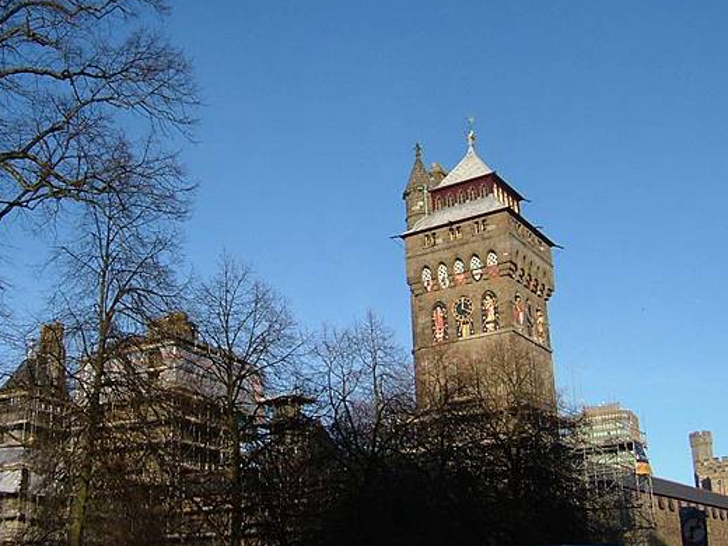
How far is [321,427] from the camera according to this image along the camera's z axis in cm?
2755

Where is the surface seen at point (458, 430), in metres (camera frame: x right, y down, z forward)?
(3.19, 5.32, 33.12)

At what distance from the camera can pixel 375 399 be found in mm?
31207

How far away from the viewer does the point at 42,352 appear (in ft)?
65.2

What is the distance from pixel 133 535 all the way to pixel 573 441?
93.2 feet

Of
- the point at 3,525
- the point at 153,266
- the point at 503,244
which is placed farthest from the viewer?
the point at 503,244

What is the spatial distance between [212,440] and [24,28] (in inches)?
603

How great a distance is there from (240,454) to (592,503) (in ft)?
67.8

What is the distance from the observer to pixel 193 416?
24342 mm

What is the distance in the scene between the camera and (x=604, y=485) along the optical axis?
62.8 metres

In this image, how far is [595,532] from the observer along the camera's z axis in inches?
1525

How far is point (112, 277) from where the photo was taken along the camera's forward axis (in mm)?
19894

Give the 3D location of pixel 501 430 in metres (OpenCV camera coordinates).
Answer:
(5.26, 6.01, 37.48)

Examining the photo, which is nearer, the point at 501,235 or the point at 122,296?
the point at 122,296

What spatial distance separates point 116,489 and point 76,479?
2.78ft

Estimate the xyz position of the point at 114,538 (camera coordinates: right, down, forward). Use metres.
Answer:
(-5.10, 5.42, 19.88)

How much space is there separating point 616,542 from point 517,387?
11069 mm

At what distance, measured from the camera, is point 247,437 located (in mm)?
26363

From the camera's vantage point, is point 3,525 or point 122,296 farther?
point 3,525

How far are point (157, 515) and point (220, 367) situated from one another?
6745 mm

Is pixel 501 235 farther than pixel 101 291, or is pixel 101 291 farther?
pixel 501 235

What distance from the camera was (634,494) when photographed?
75854mm

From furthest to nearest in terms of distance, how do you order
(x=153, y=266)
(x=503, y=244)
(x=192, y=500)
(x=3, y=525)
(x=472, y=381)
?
(x=503, y=244)
(x=3, y=525)
(x=472, y=381)
(x=192, y=500)
(x=153, y=266)
